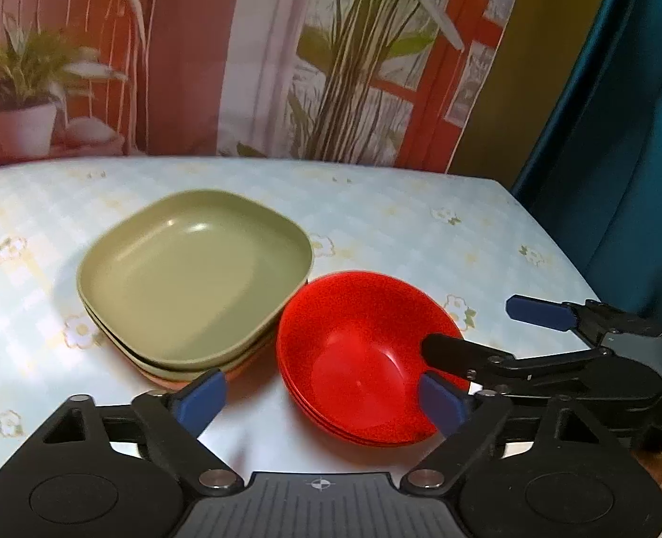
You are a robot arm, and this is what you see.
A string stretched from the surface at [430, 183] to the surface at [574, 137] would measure 13.4 in.
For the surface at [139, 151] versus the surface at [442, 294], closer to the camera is the surface at [442, 294].
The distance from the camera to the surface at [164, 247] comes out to 10.6 in.
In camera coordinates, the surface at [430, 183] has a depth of 20.4 in.
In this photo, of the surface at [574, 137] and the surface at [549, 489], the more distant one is the surface at [574, 137].
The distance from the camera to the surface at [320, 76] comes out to 18.1 in.
